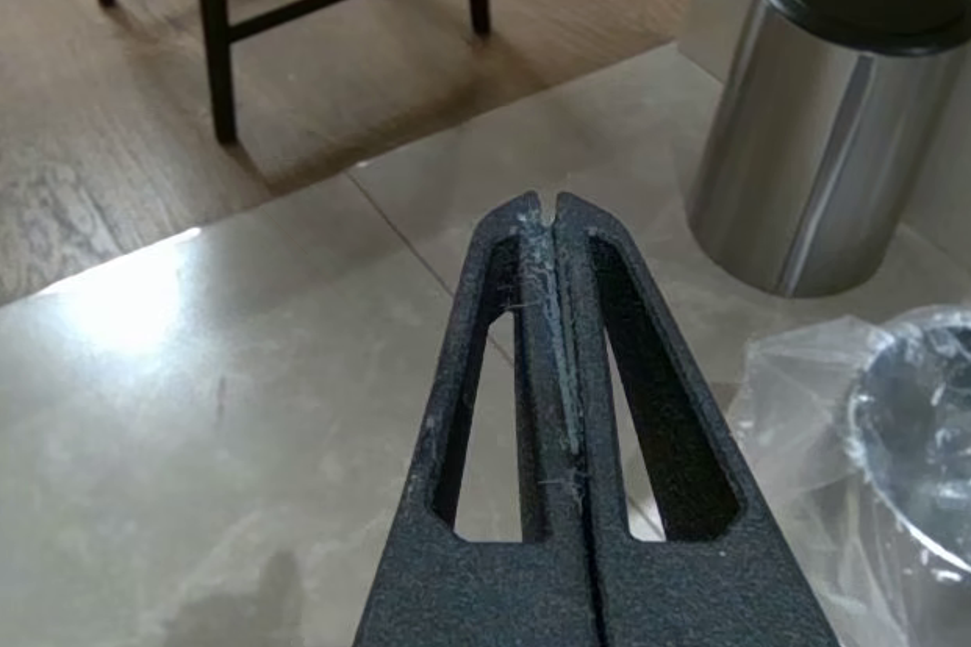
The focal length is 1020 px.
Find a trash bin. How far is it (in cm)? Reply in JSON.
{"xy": [867, 13], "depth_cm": 93.8}
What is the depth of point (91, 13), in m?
1.516
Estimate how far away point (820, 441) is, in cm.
65.5
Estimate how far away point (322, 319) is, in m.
1.103
